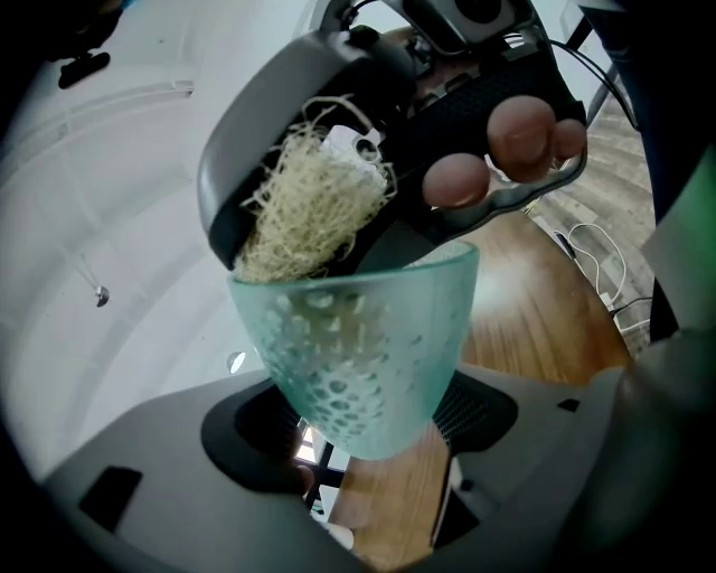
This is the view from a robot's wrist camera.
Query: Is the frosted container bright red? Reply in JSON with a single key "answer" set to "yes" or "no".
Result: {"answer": "no"}
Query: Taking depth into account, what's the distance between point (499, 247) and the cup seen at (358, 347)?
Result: approximately 38.5 cm
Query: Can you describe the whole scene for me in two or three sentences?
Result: A hand holding a grey and black gripper device brings a bundle of pale, stringy fibres to the top of a frosted, pale green container with a dotted pattern. More grey gripper parts are at the bottom of the view, and a brown wooden surface is behind. A white ceiling curves across the left side, and cables lie on a grey plank-like floor at the right.
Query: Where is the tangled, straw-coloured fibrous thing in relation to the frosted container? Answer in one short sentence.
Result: It is right above the container's rim, at its opening.
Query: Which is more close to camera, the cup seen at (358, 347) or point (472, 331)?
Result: the cup seen at (358, 347)
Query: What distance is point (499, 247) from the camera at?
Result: approximately 28.3 cm
